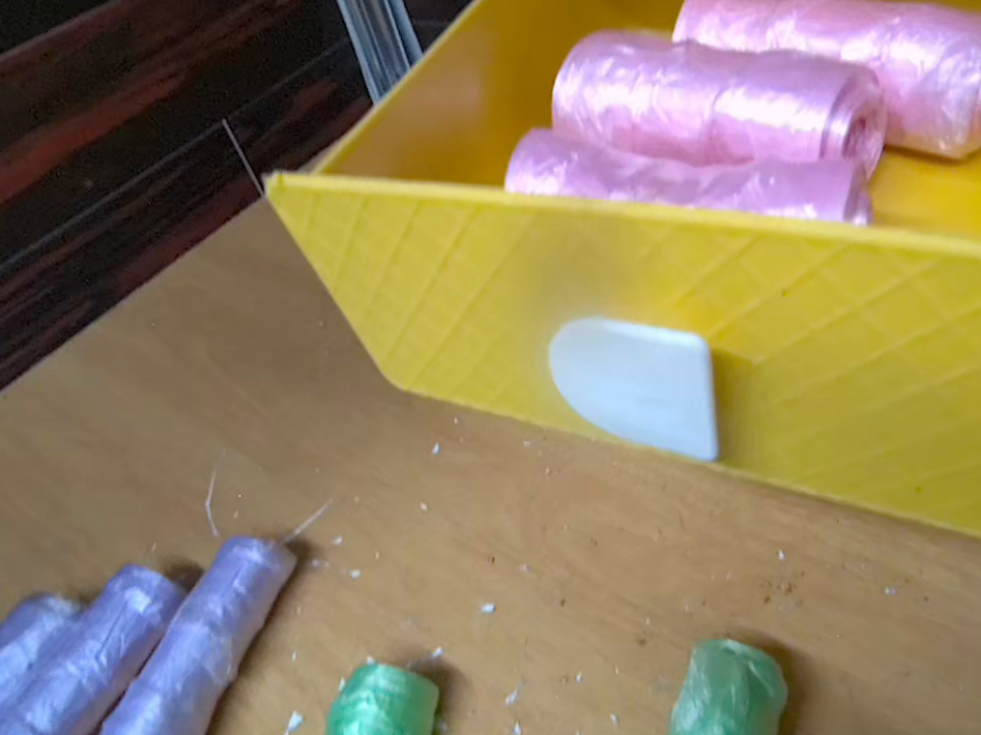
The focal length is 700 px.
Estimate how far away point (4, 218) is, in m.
0.540
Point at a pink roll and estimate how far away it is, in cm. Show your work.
Position in the image: (656, 98)
Edges: (554, 84), (886, 125)
Span in pixels = √((886 - 554)² + (125 - 84)²) = 335 px
True span ≈ 10.0 cm
Depth = focal length × true span / span in pixels = 700 × 10.0 / 335 = 20.9 cm
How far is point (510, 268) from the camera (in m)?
0.163
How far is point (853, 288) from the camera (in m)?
0.124
